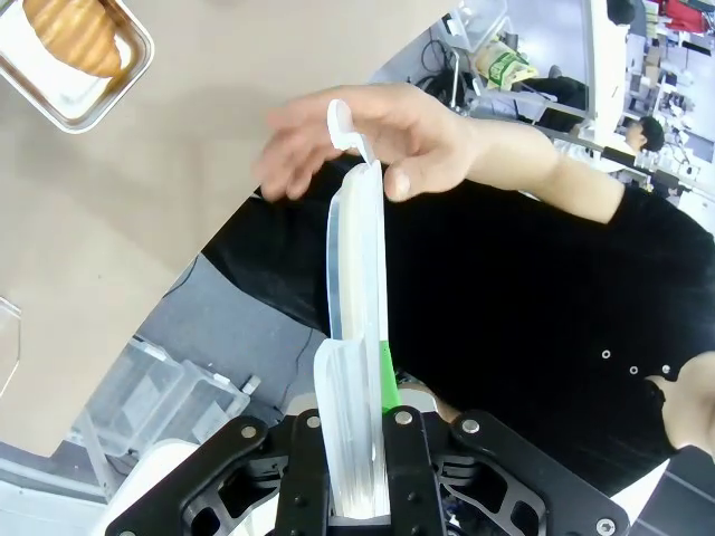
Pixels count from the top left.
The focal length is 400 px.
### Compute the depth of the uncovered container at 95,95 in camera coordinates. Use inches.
13.6

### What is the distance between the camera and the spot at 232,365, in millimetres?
1854

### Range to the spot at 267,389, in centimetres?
208.7

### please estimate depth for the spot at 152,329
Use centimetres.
147.8

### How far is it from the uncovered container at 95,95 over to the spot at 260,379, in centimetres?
183.9

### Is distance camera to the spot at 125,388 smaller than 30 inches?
No

